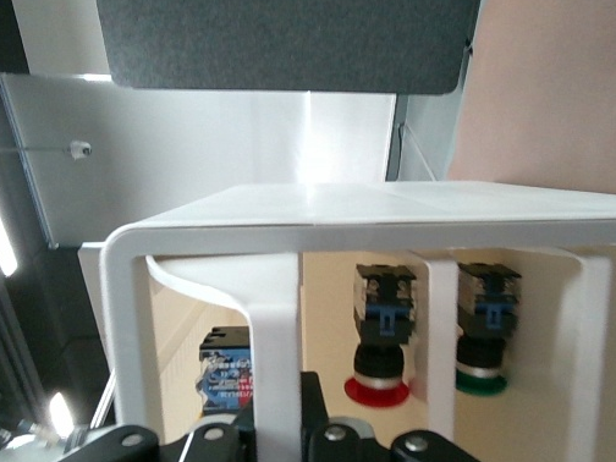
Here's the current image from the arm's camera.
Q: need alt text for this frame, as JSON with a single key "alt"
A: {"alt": "Sideways wrist-camera view of push buttons and a labelled block in a white compartmented bin"}
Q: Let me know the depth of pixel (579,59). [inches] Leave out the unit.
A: 14.4
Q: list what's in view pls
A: A white bin with open compartments, a red-capped and a green-capped push button, a small black block with a blue and red label, dark gripper parts, a dark grey panel and some lights.
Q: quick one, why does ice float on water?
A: Ice floats because water expands as it freezes, which makes ice less dense than liquid water.
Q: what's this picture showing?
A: It's a sideways view from a gripper camera looking at a white compartmented holder with electrical-looking parts inside, in an indoor workspace.
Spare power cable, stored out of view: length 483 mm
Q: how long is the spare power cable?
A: The spare power cable is 483 mm long.
